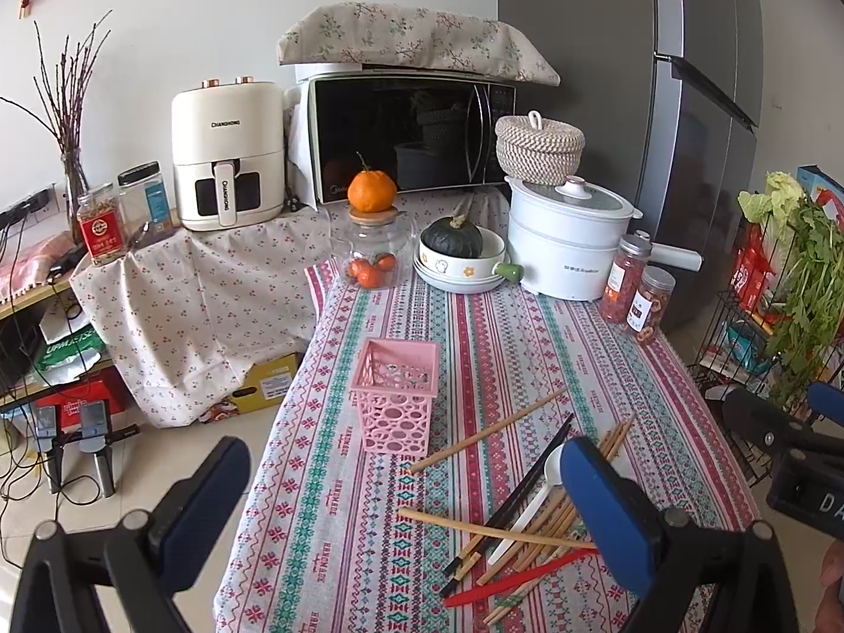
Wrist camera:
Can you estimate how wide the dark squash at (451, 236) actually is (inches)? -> About 4.0 inches.
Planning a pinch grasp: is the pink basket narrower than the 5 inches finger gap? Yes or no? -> Yes.
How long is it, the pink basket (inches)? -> About 4.7 inches.
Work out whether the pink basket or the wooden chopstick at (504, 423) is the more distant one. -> The wooden chopstick.
